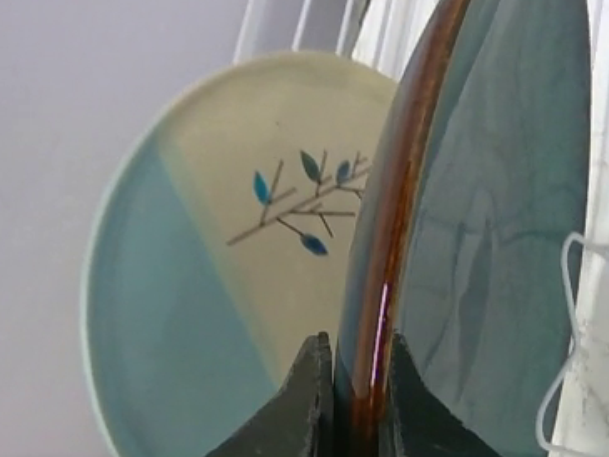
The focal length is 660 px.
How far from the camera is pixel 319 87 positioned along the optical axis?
10.77 inches

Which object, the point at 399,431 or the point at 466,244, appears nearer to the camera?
the point at 399,431

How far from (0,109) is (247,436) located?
1.056 feet

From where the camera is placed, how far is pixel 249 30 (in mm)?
467

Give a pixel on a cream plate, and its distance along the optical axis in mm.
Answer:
[217, 249], 244 mm

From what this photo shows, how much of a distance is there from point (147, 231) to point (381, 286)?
14.6cm

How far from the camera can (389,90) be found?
0.292m

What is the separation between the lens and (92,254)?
0.216 metres

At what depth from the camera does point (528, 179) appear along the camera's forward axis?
0.209 m

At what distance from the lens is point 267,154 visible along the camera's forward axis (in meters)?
0.260

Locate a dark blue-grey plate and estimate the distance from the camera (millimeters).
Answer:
(493,199), 191 millimeters

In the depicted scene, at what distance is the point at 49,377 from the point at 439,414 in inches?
14.11

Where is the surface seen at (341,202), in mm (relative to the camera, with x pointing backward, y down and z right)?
(-278, -11, 16)

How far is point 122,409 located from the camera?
0.711ft

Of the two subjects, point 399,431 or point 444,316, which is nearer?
point 399,431

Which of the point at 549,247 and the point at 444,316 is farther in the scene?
the point at 549,247

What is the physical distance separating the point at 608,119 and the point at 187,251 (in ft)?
0.777

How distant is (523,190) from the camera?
8.15 inches

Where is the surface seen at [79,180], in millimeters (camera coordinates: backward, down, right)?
(-396, -27, -130)
